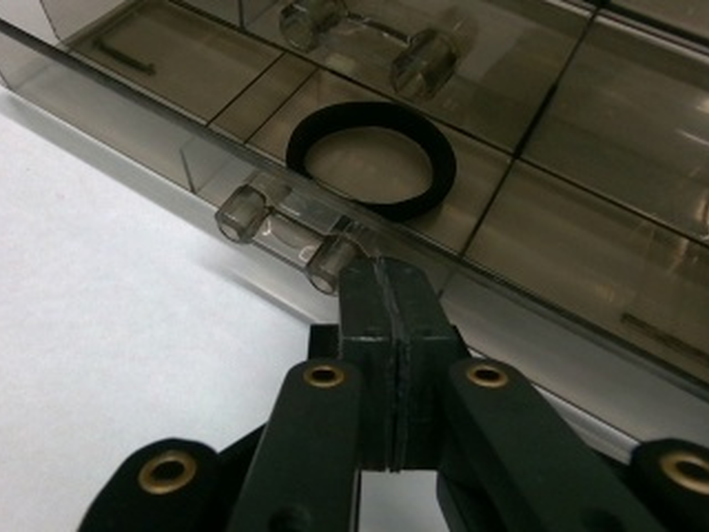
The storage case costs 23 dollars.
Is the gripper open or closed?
It's closed.

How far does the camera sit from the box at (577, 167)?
0.097 m

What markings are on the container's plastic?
Dark straight lines cross the see-through plastic.

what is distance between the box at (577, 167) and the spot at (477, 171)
0.048 m

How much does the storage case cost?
23 dollars

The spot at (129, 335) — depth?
0.114 m

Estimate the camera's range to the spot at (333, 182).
0.135 m

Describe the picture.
A black gripper is in front of a clear, smoky plastic container with a black ring in it, on a white surface.

